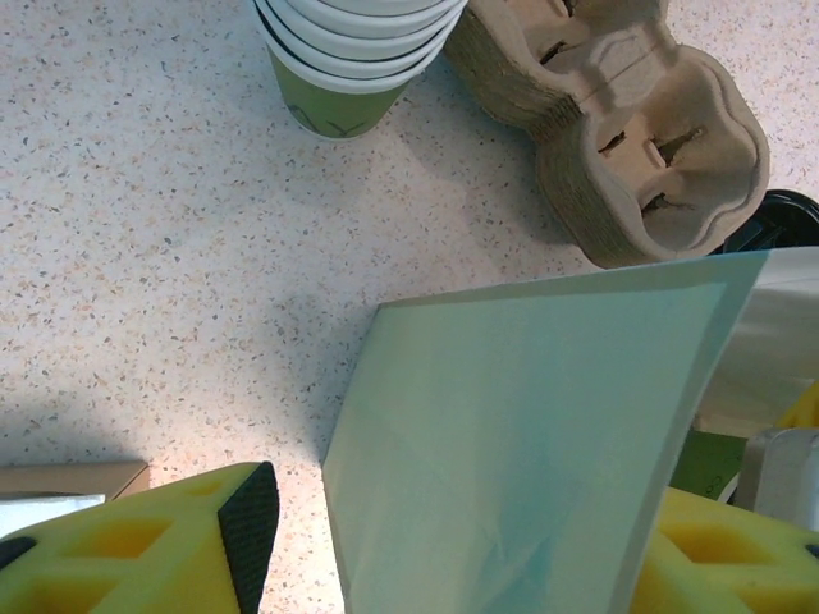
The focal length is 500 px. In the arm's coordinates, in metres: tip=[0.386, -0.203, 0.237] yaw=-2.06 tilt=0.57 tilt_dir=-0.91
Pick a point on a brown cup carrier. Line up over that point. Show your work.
Brown cup carrier: at (653, 146)
Spot straight below the gripper: (328, 377)
Gap right in the image ≈ 0.191 m
Gap up in the image ≈ 0.140 m
Image right, in the arm's axes = (cos(yaw), sin(yaw)) = (cos(-2.06), sin(-2.06)) = (-0.470, -0.883)
Image up, in the arm's axes = (-sin(yaw), cos(yaw)) = (0.883, -0.470)
Move = gap right × image right + gap up × image up = 0.191 × (-0.470, -0.883) + 0.140 × (0.883, -0.470) = (0.034, -0.234) m
Goal = tip + move = (0.386, -0.203) + (0.034, -0.234) = (0.420, -0.437) m
Length of the move = √(0.034² + (-0.234)²) = 0.236 m
Lined up before moving (within 0.02 m)? 0.236 ≥ 0.02, so no
